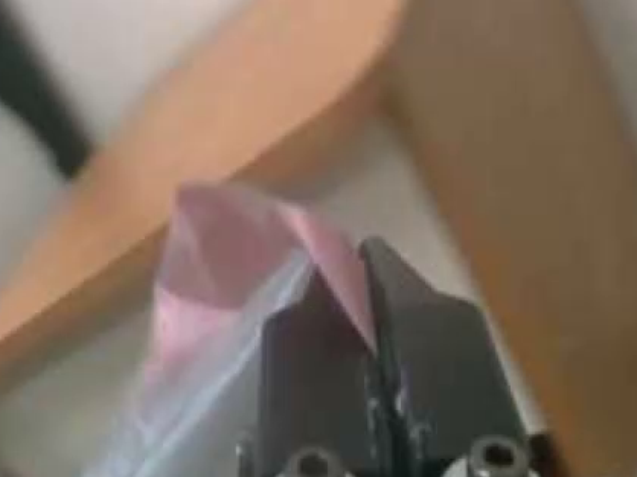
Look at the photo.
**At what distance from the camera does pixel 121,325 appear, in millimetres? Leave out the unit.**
411

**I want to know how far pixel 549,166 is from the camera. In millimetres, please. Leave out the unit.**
425

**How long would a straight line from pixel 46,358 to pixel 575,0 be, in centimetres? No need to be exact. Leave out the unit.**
43

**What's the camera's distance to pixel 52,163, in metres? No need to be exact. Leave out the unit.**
0.77

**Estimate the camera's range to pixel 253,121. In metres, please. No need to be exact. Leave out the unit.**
0.36

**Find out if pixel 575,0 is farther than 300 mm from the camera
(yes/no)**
yes

